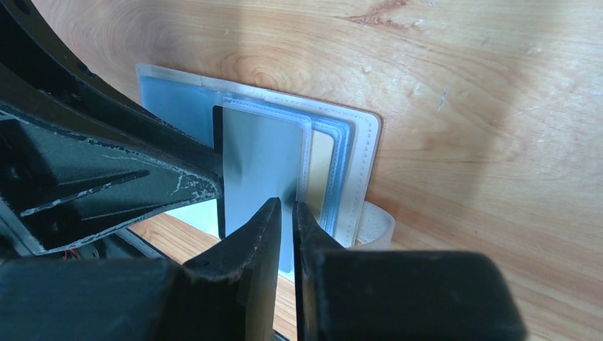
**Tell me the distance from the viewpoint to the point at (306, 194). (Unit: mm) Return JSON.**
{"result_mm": 151}

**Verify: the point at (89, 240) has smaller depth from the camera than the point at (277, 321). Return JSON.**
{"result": true}

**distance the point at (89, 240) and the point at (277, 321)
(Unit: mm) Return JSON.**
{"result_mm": 128}

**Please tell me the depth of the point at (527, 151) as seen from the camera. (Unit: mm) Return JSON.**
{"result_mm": 103}

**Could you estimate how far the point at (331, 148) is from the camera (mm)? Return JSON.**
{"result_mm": 135}

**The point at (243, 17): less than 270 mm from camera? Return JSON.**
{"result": true}

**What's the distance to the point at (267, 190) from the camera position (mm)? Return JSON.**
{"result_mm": 163}

